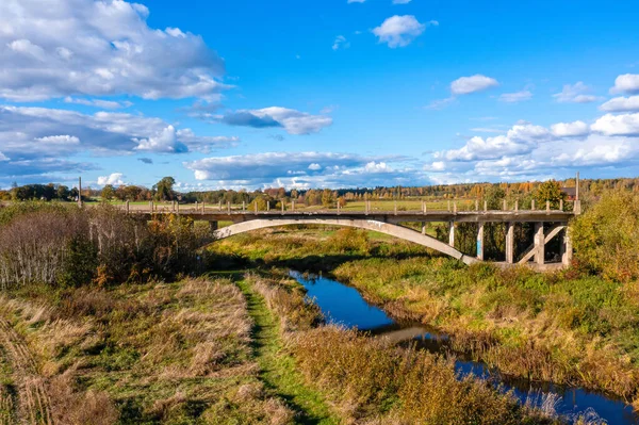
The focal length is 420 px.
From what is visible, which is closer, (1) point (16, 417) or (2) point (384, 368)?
(1) point (16, 417)

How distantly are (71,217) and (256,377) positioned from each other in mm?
20481

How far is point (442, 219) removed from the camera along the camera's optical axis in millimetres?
35656

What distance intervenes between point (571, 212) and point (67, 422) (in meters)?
37.8

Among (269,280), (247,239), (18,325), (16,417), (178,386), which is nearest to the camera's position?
(16,417)

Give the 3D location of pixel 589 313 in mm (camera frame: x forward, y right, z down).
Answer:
(21594, 13773, 5162)

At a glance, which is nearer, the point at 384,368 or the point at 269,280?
the point at 384,368

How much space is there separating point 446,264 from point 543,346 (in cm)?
1532

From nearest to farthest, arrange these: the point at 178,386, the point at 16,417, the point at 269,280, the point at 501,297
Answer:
the point at 16,417, the point at 178,386, the point at 501,297, the point at 269,280

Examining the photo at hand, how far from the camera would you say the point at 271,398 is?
41.0ft

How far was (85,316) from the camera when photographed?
1922 centimetres

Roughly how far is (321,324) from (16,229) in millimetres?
19153

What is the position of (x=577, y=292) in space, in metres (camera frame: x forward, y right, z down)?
(26.03, 15.88, 4.91)

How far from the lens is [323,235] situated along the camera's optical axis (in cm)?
5744

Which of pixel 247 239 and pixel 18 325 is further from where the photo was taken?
pixel 247 239

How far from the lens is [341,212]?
3541 cm

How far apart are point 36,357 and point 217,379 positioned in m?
6.94

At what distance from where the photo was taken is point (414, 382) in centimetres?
1316

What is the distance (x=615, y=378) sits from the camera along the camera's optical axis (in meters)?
16.7

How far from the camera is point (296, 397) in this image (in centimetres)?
1320

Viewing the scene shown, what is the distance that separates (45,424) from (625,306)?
26079 mm

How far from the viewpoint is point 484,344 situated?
21.2m

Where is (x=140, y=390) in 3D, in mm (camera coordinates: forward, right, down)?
(13047, -5531, 5482)
